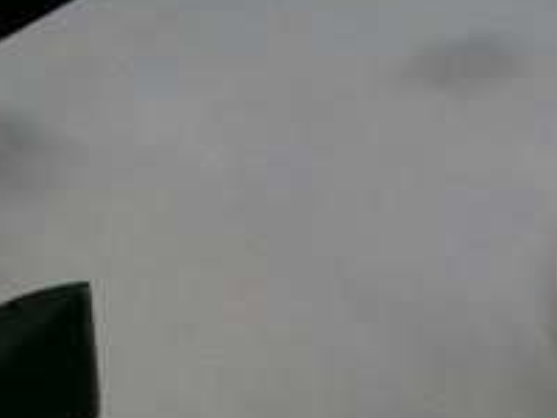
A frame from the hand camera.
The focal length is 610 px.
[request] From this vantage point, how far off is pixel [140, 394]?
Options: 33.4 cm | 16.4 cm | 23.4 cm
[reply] 23.4 cm
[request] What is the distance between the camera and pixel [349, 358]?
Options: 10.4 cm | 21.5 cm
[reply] 21.5 cm
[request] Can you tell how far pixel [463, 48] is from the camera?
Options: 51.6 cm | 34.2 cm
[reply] 34.2 cm
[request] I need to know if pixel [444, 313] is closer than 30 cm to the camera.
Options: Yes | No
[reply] Yes
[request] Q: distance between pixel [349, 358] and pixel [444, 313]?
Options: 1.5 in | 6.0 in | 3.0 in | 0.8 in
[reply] 1.5 in
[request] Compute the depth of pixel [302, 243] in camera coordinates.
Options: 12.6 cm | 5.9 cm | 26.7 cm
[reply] 26.7 cm
